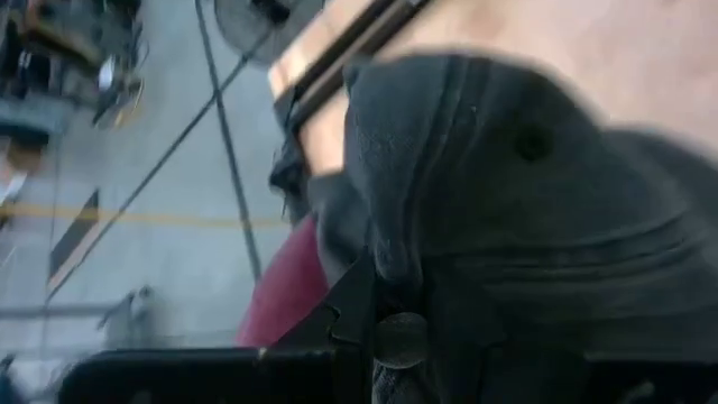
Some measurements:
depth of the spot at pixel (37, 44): 11.3 feet
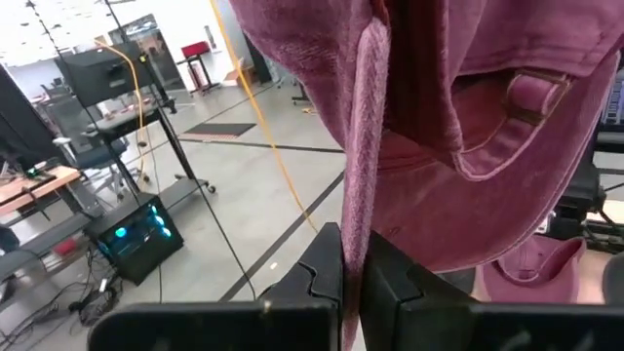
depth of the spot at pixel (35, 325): 7.2 feet
